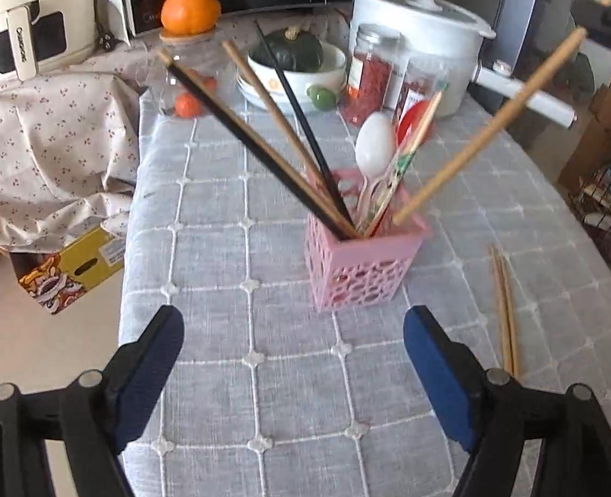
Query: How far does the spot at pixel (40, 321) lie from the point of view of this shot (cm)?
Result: I'd estimate 52.2 centimeters.
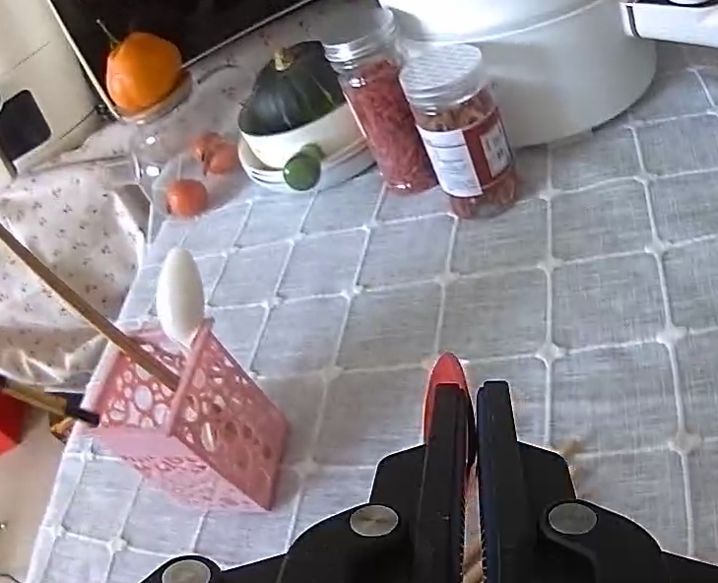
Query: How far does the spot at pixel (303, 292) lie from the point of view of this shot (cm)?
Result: I'd estimate 46.7 centimeters.
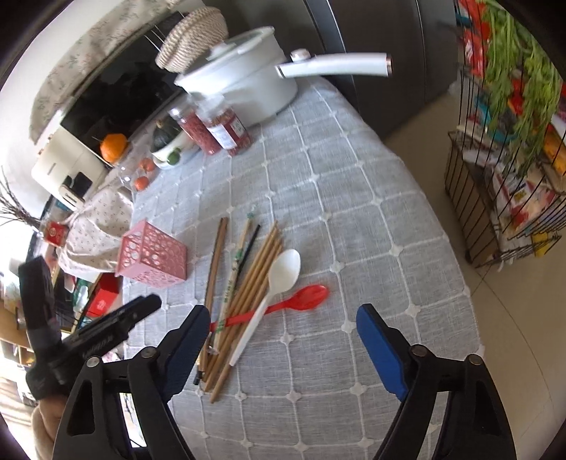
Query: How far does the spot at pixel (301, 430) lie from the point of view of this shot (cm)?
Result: I'd estimate 18.1 centimeters.
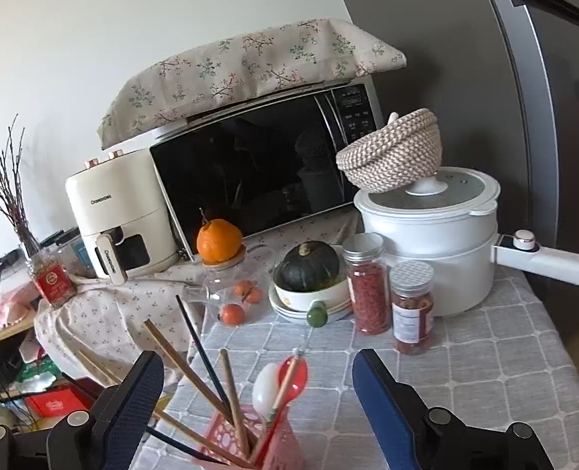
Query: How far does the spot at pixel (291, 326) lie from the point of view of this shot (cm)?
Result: I'd estimate 51.1 centimeters.
